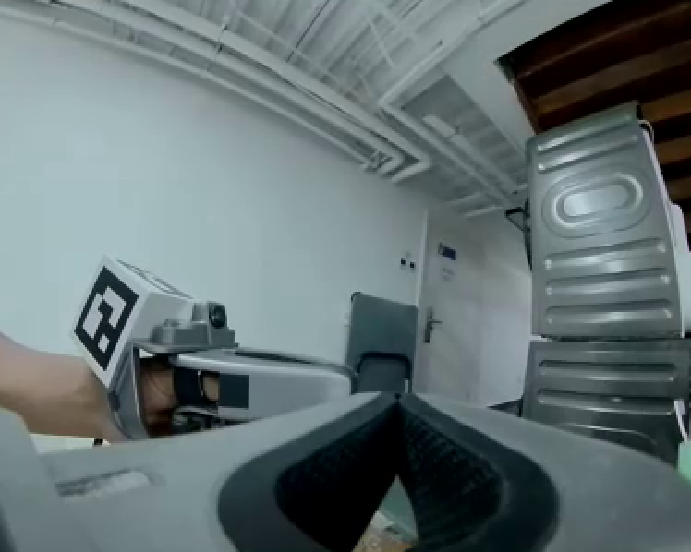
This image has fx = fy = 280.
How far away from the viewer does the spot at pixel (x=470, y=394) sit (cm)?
roughly 290 cm
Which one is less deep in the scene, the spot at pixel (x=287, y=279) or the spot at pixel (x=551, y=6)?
the spot at pixel (x=551, y=6)
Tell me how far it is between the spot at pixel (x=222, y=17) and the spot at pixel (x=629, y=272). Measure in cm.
roughly 238 cm
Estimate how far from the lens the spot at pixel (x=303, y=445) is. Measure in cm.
roughly 7 cm
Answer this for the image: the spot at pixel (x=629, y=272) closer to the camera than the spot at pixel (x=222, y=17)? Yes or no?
yes
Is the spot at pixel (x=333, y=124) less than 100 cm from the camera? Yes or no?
no
